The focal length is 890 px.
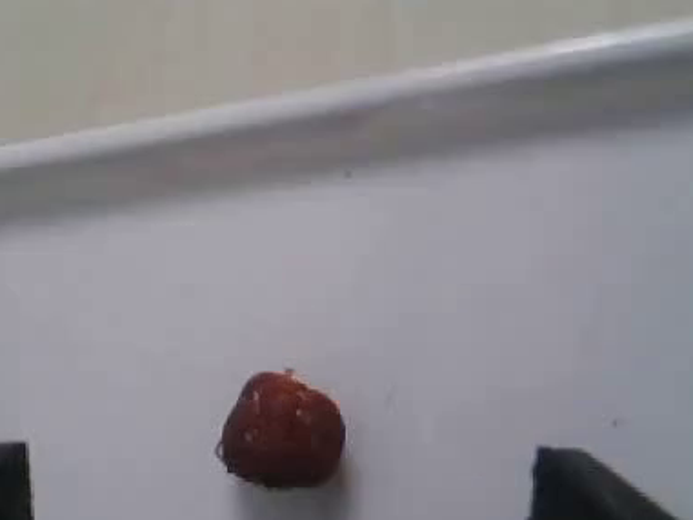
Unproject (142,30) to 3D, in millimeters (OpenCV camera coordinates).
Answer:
(-54, -61, 235)

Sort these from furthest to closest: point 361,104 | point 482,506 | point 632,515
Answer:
point 361,104, point 482,506, point 632,515

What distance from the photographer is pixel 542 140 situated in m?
0.206

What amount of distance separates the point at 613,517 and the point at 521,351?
101mm

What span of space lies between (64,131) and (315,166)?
0.070 meters

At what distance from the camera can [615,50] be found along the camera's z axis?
20.6 centimetres

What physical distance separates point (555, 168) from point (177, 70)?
0.322 feet

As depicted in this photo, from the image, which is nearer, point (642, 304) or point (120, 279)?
point (642, 304)

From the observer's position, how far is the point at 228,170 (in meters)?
0.220

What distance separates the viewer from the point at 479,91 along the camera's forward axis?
0.211 meters

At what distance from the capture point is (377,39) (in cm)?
22.2

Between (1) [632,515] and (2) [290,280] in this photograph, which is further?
(2) [290,280]

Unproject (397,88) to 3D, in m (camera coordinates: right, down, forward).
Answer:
(0.012, -0.041, 0.214)

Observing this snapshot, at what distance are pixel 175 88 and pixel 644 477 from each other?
14.3cm

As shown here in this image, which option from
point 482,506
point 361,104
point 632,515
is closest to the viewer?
point 632,515

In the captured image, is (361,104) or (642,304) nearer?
(642,304)

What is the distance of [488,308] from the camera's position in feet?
0.660

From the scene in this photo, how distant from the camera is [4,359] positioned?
0.223 m

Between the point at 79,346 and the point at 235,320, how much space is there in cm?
4.1

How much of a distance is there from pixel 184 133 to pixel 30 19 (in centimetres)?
6.1

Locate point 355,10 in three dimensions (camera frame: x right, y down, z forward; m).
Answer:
(0.002, -0.062, 0.224)

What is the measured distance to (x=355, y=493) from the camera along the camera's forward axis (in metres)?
0.199

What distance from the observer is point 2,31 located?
9.61 inches
